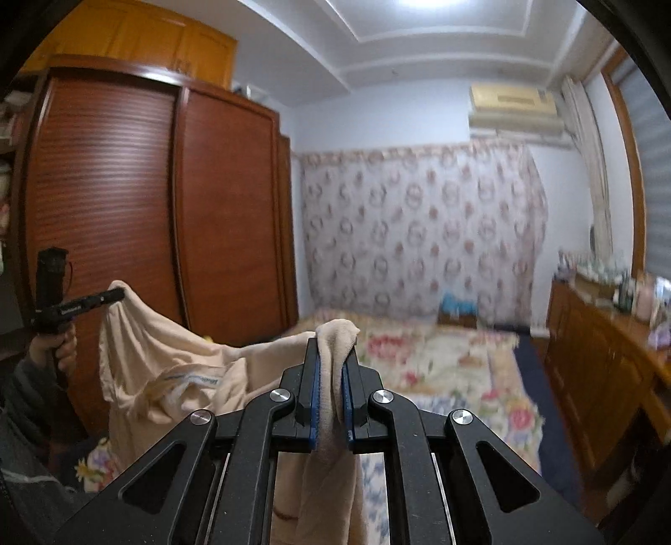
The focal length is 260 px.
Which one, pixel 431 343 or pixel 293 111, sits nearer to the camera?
pixel 431 343

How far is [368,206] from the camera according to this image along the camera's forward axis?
222.7cm

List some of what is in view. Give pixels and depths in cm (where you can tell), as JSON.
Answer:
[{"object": "beige garment", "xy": [167, 369]}, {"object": "floral cover", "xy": [440, 369], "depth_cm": 108.5}, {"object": "brown wardrobe", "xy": [167, 210], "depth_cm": 90.4}]

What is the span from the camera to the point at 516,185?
1.584 m

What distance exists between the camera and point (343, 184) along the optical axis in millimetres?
2280

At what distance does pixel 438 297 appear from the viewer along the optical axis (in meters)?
2.102

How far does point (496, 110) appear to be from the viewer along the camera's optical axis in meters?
1.404

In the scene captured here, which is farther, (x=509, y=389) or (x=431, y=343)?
(x=431, y=343)

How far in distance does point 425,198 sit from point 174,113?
190.1 cm

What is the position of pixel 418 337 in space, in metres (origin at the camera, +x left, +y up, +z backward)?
(-0.529, -0.350, -1.427)

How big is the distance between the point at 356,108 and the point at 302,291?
6.400 feet

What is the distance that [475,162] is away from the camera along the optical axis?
5.642ft

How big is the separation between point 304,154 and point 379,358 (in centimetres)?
205.6

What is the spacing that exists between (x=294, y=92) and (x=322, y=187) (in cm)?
102.4

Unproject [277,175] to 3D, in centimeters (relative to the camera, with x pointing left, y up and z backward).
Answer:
(31.5, 63.5, -149.3)

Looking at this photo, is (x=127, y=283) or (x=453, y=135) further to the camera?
(x=453, y=135)

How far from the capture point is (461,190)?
72.40 inches

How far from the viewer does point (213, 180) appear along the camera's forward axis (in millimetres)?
1074
